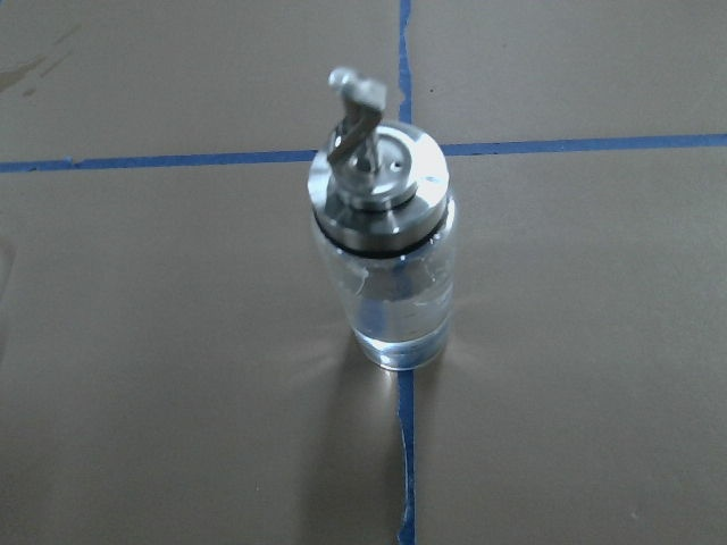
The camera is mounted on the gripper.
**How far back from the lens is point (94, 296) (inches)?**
14.3 in.

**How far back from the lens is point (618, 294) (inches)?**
13.1 in.

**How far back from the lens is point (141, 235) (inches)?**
15.0 in.

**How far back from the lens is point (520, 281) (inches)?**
13.5 in.

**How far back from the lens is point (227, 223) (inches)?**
15.0 in.

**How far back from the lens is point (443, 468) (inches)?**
11.8 in.

